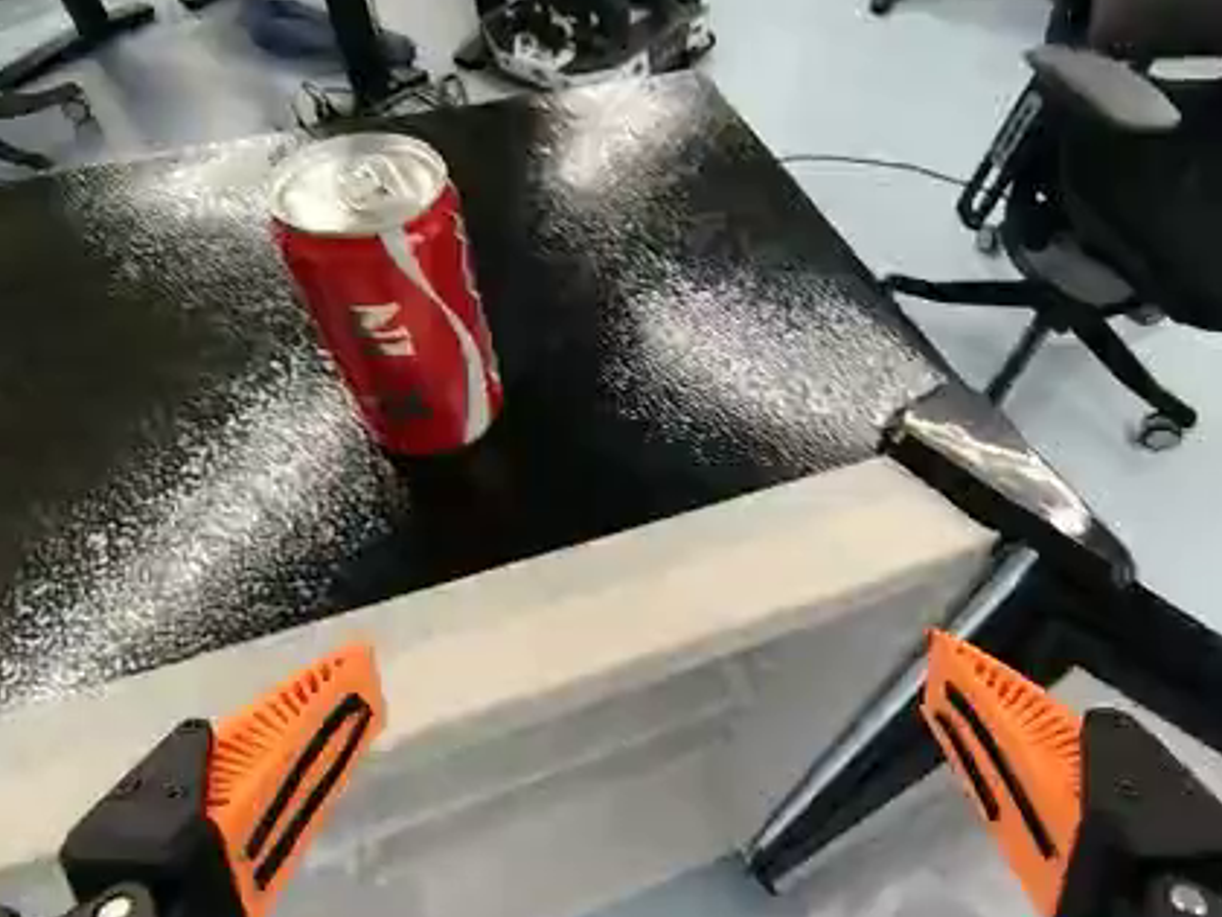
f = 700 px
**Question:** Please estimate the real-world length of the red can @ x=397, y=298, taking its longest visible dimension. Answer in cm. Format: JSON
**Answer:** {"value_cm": 11.5}

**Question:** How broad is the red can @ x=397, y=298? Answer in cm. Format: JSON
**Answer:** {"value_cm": 5.6}

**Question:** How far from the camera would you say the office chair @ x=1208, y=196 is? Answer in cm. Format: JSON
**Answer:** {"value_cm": 103.8}

